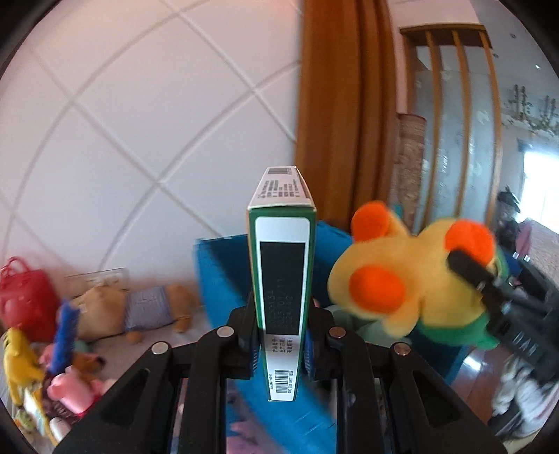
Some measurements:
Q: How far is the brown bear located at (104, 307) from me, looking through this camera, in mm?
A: 427 millimetres
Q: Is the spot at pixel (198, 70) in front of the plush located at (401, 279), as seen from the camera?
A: no
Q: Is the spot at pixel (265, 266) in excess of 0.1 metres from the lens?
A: no
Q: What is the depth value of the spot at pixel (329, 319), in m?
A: 0.09 metres
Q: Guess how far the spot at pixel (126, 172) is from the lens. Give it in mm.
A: 482 millimetres
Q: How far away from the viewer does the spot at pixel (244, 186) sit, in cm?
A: 69 centimetres
